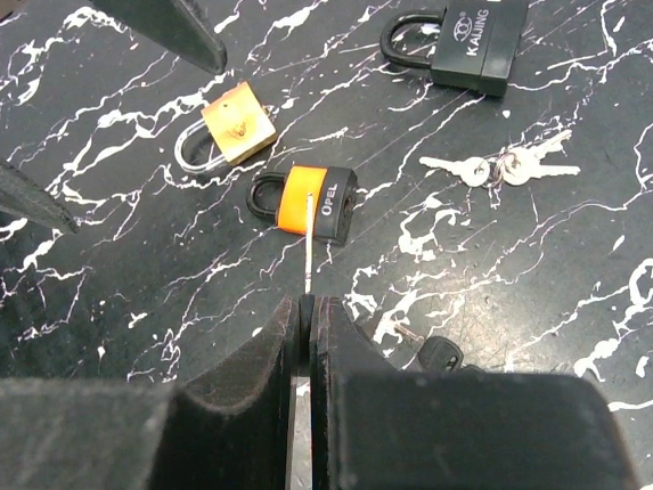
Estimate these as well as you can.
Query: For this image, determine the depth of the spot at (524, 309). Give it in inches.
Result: 10.1
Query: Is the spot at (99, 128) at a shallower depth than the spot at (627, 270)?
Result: No
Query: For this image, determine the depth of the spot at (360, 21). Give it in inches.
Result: 12.6
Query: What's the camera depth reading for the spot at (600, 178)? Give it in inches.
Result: 10.3
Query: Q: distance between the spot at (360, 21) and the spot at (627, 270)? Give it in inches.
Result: 9.4
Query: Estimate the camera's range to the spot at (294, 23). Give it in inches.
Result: 13.1
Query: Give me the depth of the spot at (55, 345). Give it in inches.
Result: 12.7
